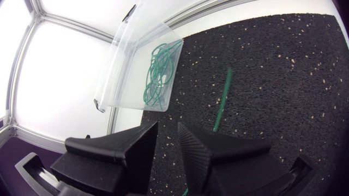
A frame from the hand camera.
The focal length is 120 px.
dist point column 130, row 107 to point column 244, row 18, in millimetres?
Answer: 348
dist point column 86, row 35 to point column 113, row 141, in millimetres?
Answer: 819
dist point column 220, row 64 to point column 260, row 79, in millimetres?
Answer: 93
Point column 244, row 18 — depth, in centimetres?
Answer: 22.0
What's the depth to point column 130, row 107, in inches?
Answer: 10.6
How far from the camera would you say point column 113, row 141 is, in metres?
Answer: 0.050
